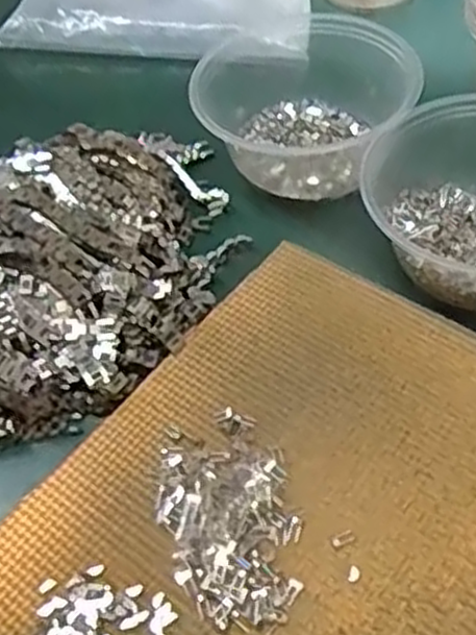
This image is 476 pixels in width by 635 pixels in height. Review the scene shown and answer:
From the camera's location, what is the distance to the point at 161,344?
0.420 metres

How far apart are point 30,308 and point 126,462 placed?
0.297ft

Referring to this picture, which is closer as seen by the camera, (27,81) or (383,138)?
(383,138)

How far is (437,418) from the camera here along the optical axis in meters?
0.373

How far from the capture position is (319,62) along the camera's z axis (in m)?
0.563

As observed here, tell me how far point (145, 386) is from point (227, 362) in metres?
0.043

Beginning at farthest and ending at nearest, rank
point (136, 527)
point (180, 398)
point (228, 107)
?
point (228, 107)
point (180, 398)
point (136, 527)

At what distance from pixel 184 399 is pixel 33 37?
13.97 inches

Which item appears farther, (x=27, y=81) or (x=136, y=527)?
(x=27, y=81)

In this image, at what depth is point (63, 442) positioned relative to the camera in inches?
15.78

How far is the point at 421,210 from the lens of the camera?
43.0 centimetres

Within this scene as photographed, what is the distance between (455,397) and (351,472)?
0.065 metres

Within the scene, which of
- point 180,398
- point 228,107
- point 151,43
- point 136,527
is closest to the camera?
point 136,527

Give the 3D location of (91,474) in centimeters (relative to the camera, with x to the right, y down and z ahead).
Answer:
(-6.7, 7.3, 37.9)

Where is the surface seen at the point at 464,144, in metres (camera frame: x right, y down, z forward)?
(0.130, -0.100, 0.443)

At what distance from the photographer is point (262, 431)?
1.242 feet

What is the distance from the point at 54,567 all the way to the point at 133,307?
130mm

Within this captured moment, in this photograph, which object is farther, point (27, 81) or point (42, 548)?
point (27, 81)

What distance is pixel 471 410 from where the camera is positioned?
0.374m

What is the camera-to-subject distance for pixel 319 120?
0.521 meters

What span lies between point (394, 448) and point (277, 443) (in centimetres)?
5.5

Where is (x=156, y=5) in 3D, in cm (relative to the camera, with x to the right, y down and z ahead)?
(-6.1, -23.9, 61.1)

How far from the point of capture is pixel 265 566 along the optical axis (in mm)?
336
